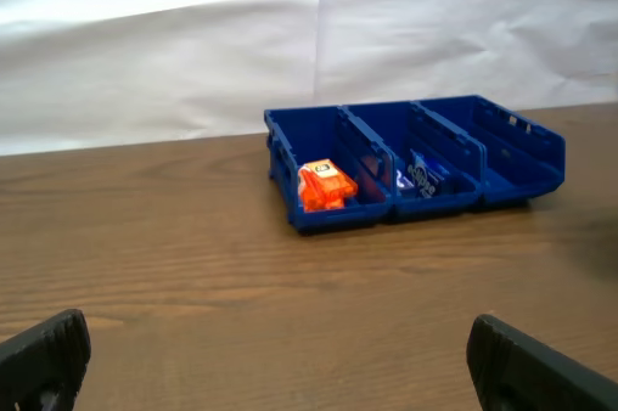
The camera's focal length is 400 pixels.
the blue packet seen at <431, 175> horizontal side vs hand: right
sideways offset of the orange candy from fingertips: right by 38 millimeters
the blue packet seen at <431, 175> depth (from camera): 436 millimeters
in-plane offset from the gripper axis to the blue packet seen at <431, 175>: right by 157 millimeters, down by 104 millimeters
